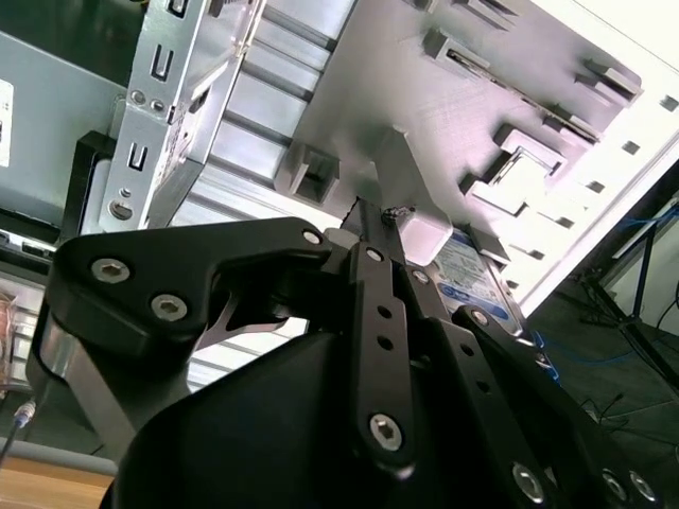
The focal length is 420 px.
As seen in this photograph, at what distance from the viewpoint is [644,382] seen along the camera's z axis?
1703 millimetres

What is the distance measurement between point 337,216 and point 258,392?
310 millimetres

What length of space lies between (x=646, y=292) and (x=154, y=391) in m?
1.600

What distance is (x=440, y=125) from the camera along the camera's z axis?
327 millimetres

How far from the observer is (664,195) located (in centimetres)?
106.8

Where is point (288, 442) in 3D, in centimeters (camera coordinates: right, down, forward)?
(-0.8, 2.9, 6.3)

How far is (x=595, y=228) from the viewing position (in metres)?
0.390

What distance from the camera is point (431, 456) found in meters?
0.070

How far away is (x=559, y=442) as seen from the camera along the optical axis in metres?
0.089

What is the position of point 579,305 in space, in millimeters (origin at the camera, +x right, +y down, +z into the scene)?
(831, 185, 1434)

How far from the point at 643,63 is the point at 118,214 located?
1.212 ft

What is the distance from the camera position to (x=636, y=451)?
78.41 inches

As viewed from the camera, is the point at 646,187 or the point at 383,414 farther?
the point at 646,187

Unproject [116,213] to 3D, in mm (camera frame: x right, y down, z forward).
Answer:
(-94, -16, 177)

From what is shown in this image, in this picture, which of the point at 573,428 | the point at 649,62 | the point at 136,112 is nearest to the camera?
the point at 573,428

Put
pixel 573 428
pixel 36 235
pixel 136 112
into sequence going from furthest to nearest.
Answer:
1. pixel 36 235
2. pixel 136 112
3. pixel 573 428

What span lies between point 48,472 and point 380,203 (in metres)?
0.858

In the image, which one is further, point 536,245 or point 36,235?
point 536,245

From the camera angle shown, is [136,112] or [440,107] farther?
[440,107]

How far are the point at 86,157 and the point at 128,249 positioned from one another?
0.109 meters

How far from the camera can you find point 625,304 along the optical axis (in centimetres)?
132.0

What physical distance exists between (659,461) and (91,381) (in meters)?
2.751

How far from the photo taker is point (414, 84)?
31.0cm
